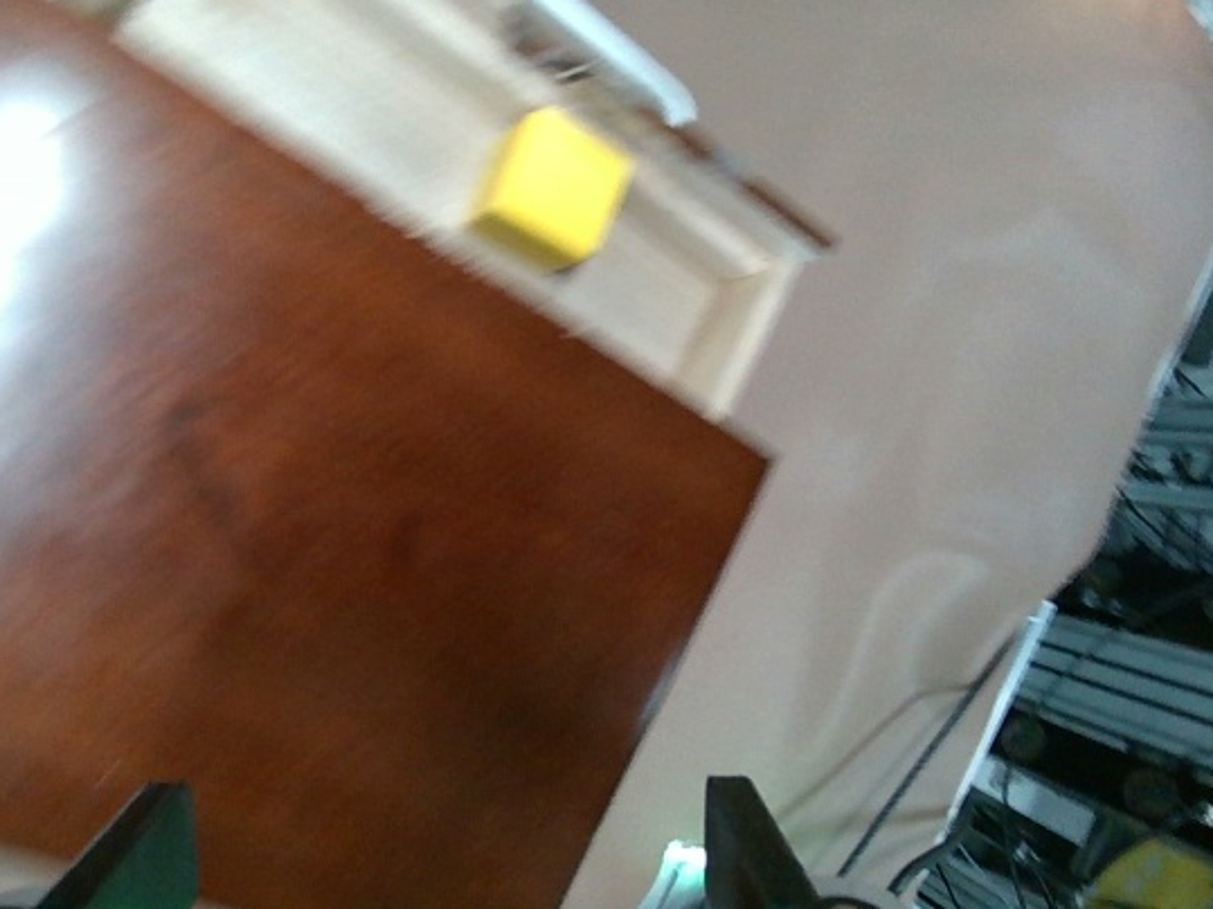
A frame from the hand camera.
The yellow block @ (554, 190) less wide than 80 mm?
Yes.
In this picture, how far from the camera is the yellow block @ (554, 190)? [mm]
382
